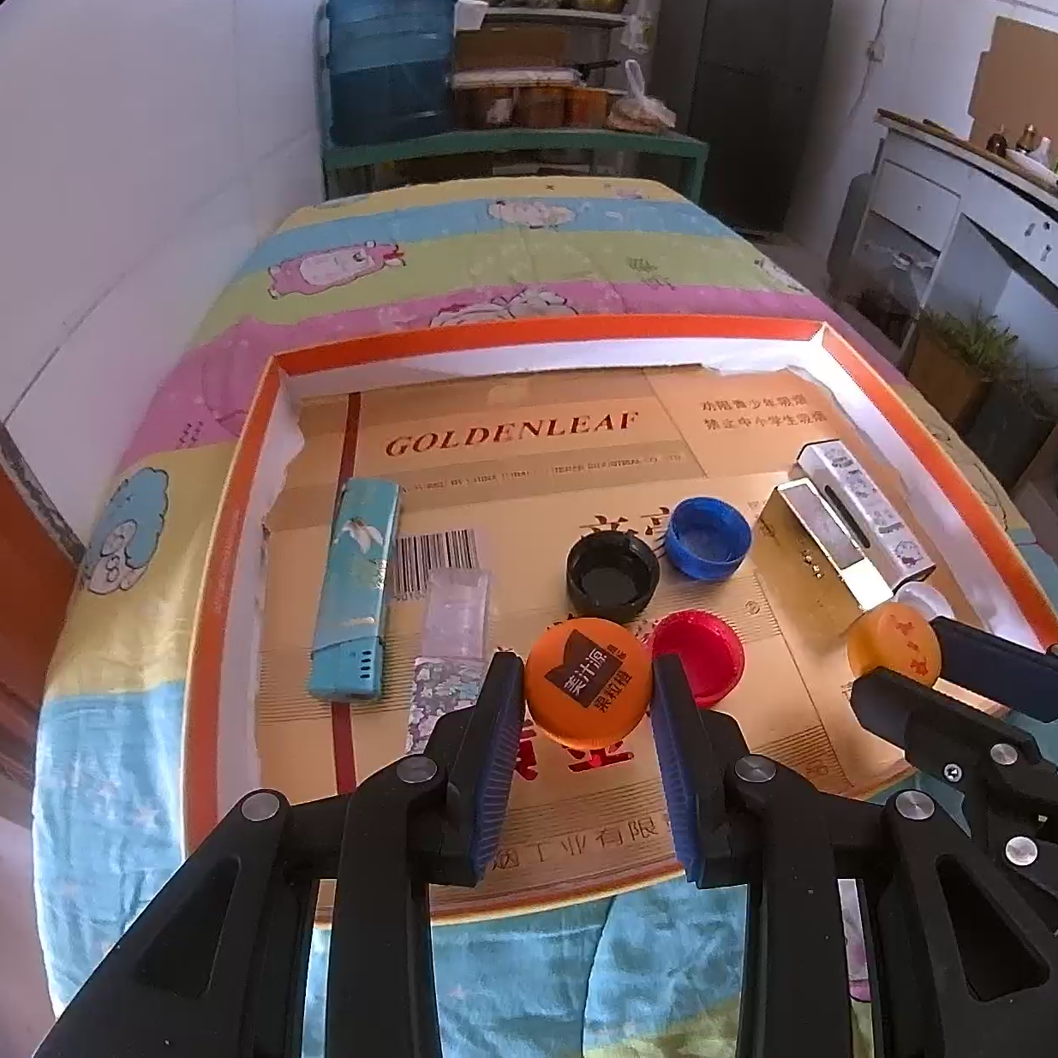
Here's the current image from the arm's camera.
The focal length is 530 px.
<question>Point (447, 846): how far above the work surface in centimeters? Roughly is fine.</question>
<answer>7</answer>
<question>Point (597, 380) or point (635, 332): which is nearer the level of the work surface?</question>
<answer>point (597, 380)</answer>
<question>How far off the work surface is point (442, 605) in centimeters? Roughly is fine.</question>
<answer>2</answer>
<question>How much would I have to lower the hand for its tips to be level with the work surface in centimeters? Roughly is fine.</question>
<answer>3</answer>
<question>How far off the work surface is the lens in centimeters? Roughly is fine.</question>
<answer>15</answer>
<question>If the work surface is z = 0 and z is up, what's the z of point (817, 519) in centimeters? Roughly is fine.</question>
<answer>2</answer>
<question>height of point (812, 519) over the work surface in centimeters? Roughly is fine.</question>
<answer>2</answer>
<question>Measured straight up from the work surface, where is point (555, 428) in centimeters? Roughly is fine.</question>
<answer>0</answer>
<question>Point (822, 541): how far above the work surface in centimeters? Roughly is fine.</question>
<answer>2</answer>
